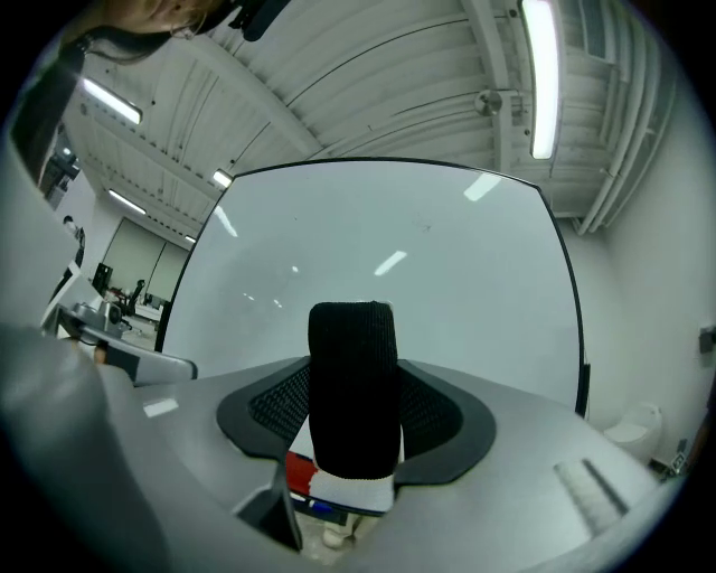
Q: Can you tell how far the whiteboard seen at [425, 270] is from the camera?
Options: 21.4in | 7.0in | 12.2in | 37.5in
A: 12.2in
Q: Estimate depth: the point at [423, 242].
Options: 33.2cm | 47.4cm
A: 33.2cm
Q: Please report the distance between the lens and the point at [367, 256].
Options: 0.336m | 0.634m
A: 0.336m
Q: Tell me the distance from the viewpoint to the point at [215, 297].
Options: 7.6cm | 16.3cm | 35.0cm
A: 35.0cm
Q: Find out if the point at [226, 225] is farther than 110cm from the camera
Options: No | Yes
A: No
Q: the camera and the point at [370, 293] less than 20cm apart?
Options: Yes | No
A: No
